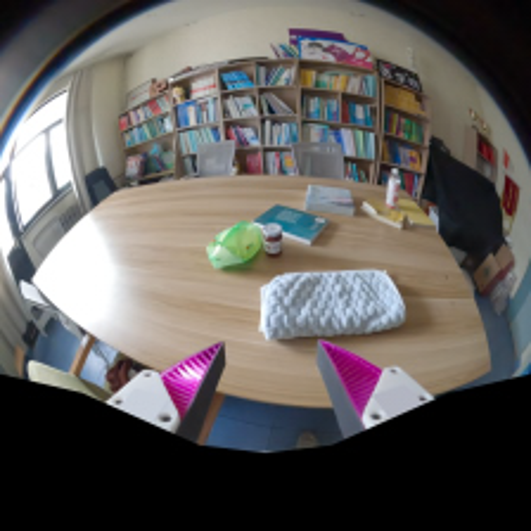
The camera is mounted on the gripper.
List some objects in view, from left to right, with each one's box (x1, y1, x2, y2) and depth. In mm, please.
wooden bookshelf: [119, 90, 175, 183]; 2086 mm
gray chair: [197, 140, 235, 178]; 2009 mm
green plastic bag: [206, 220, 263, 268]; 623 mm
teal book: [254, 204, 327, 244]; 732 mm
small brown bottle: [263, 223, 282, 256]; 589 mm
gray chair: [292, 142, 344, 180]; 1490 mm
gray book: [306, 185, 356, 216]; 839 mm
white plastic bottle: [386, 168, 401, 209]; 750 mm

